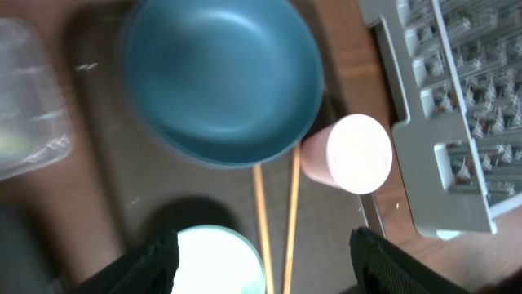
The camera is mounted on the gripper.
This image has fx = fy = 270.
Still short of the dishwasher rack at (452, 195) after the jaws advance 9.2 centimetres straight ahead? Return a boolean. true
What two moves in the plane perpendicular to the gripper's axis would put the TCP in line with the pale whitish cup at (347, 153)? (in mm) It's 84 millimetres right and 49 millimetres down in the gripper's frame.
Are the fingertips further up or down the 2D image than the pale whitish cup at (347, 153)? The fingertips are further down in the 2D image.
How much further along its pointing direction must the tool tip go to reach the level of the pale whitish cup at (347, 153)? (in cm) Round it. 16 centimetres ahead.
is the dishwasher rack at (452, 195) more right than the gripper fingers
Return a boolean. true
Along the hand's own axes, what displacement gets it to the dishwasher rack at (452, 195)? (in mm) Measured from the fingertips in the gripper frame, the dishwasher rack at (452, 195) lies 233 millimetres right, 122 millimetres down and 193 millimetres forward.
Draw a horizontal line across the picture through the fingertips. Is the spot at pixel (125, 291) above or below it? The spot at pixel (125, 291) appears below the fingertips in the picture.
